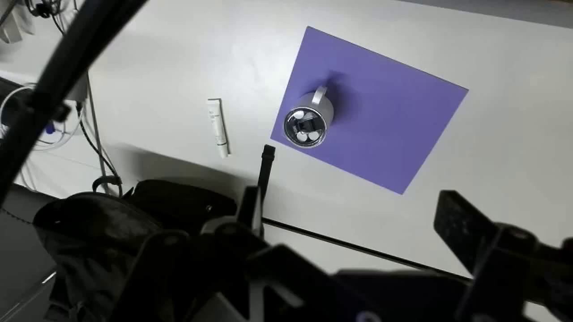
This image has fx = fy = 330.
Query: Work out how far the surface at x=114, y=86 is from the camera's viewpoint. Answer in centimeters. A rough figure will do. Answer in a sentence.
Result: The depth of the surface at x=114, y=86 is 82 cm.
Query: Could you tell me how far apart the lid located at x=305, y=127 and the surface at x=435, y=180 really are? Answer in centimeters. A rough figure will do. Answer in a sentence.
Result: From the lid located at x=305, y=127 to the surface at x=435, y=180 it is 32 cm.
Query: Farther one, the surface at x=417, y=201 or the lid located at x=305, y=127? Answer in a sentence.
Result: Of the surface at x=417, y=201 and the lid located at x=305, y=127, the more distant from the viewpoint is the surface at x=417, y=201.
